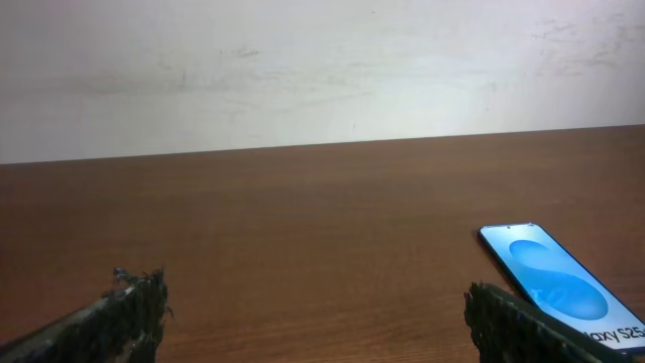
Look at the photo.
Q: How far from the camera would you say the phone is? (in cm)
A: 31.2 centimeters
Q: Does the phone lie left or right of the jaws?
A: right
